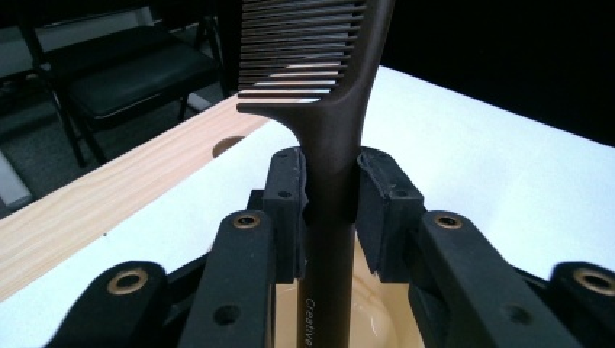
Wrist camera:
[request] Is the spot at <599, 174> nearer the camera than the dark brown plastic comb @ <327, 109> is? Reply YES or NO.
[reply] NO
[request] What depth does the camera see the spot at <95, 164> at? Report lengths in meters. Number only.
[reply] 1.180
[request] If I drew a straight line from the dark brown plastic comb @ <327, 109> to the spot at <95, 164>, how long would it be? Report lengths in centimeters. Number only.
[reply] 135.3
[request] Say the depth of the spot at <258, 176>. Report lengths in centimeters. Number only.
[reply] 28.8
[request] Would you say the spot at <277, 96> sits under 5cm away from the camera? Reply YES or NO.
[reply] NO
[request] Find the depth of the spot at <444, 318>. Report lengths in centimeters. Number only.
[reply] 6.6
